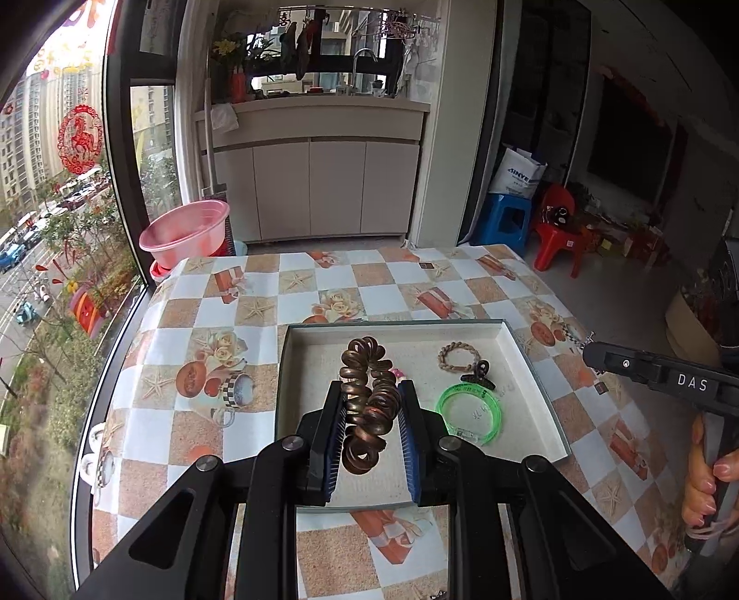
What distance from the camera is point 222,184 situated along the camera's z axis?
3.860ft

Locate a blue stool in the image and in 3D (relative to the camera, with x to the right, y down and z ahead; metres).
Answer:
(504, 222), at (0.864, -0.614, 1.663)

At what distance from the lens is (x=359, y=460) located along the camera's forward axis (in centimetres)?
9.7

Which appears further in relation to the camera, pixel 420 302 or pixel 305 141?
pixel 305 141

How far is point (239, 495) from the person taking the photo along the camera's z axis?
60mm

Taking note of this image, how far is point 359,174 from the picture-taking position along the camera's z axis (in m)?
1.372

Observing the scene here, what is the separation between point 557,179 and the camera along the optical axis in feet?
5.787

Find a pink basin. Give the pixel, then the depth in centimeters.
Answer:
(185, 229), 99.9 centimeters

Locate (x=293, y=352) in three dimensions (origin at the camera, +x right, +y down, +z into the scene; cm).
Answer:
(-9.5, 4.5, 33.5)

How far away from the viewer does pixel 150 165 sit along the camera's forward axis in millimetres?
864

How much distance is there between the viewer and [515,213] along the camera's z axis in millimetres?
1628

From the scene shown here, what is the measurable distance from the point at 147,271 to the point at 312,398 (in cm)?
116.5

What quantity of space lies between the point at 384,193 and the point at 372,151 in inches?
10.21

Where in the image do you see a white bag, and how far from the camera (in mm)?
(517, 173), 1357 mm

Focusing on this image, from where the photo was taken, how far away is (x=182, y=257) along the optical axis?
0.808m

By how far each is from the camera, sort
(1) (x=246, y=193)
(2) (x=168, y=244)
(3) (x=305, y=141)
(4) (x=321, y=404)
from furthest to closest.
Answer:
(1) (x=246, y=193) > (3) (x=305, y=141) > (2) (x=168, y=244) > (4) (x=321, y=404)

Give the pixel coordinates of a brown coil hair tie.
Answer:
(367, 402)

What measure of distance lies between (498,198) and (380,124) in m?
0.814

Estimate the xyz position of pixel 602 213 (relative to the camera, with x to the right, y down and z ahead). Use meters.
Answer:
(2.476, -1.110, 2.187)

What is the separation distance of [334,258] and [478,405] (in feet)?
1.151

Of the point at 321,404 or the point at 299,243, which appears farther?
the point at 299,243

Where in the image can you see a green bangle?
[469, 409]
